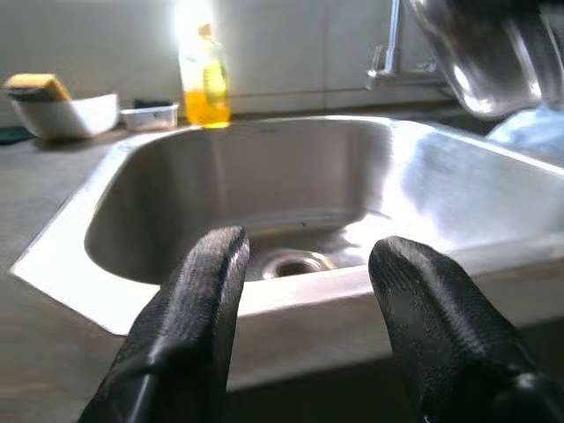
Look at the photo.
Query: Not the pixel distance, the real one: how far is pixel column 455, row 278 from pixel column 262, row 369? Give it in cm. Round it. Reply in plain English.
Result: The distance from pixel column 455, row 278 to pixel column 262, row 369 is 9 cm.
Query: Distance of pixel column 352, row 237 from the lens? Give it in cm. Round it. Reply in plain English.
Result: In this image, the depth of pixel column 352, row 237 is roughly 61 cm.
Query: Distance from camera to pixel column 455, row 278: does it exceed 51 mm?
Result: yes
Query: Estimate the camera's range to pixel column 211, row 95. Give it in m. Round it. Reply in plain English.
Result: From the viewpoint of this photo, pixel column 211, row 95 is 0.55 m away.
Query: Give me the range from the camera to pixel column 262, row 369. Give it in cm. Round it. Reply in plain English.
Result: The camera is separated from pixel column 262, row 369 by 14 cm.
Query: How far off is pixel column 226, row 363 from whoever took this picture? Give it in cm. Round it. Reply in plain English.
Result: The z-distance from the camera to pixel column 226, row 363 is 7 cm.
